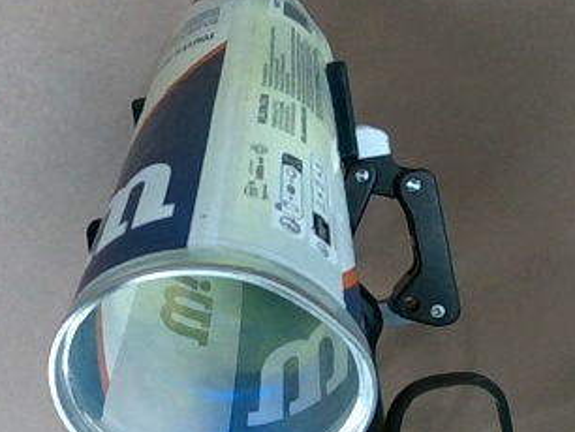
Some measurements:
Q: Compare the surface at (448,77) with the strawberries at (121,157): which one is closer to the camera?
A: I can't tell, because I don't see any strawberries.
Q: Does this frame include the can?
A: Yep
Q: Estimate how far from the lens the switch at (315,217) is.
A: This photo doesn't show any switch.
